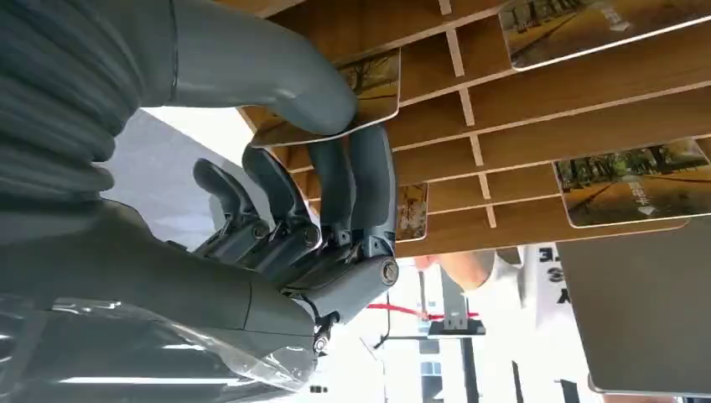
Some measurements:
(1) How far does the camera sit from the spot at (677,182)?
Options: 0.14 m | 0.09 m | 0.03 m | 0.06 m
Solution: 0.14 m
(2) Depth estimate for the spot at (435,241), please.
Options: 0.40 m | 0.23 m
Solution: 0.23 m
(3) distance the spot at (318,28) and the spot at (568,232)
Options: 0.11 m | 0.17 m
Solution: 0.17 m
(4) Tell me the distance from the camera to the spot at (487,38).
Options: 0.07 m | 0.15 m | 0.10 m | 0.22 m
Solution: 0.15 m
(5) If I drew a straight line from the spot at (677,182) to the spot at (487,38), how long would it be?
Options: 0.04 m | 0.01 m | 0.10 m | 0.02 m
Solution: 0.10 m
